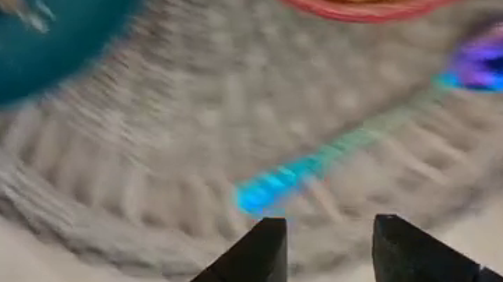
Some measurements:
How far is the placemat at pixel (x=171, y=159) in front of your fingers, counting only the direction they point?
12.0 centimetres

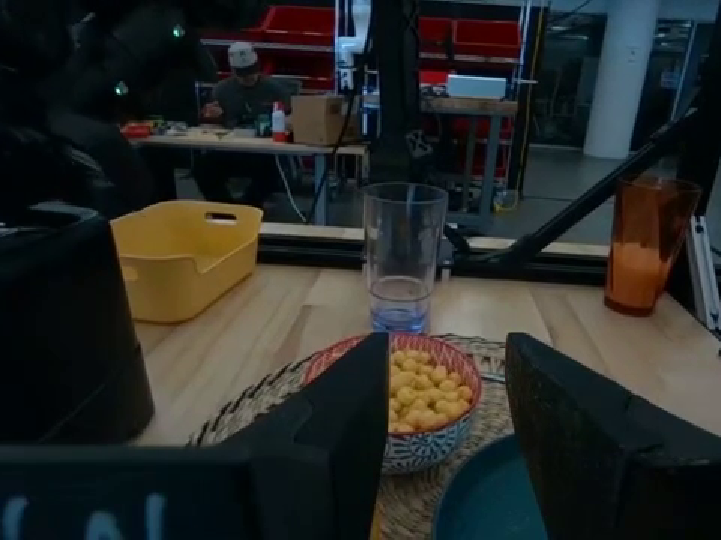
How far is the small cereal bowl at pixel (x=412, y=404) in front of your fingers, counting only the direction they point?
16.1 centimetres

